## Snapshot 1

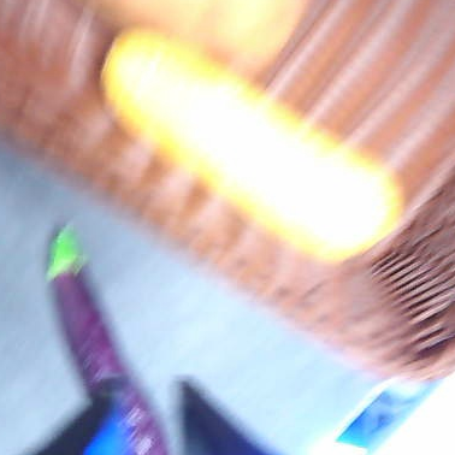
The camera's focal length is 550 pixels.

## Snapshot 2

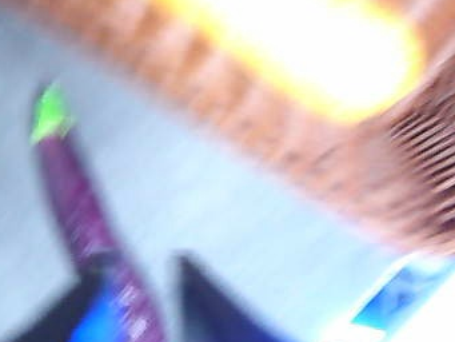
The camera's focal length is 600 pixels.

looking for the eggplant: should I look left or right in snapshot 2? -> Left
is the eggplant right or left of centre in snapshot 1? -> Left
